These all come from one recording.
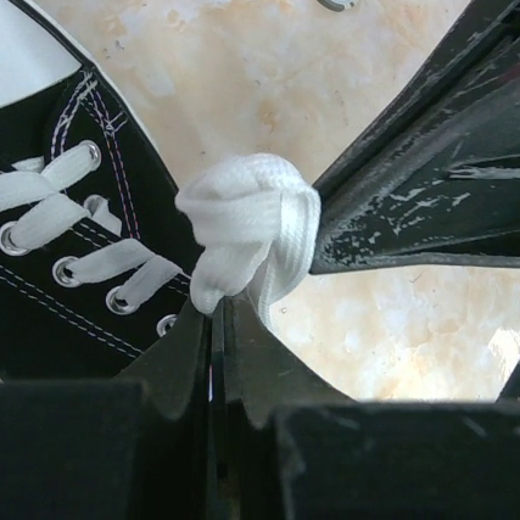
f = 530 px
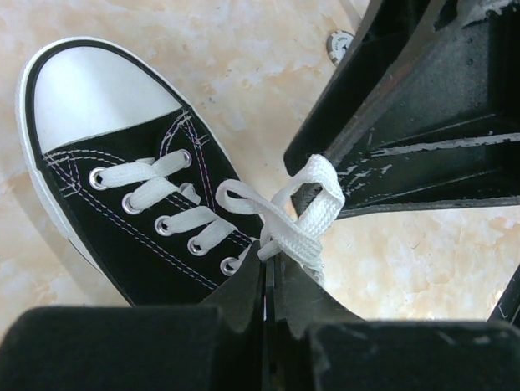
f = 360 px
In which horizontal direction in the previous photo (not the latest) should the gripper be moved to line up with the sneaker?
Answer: Left.
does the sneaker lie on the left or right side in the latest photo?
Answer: Left.
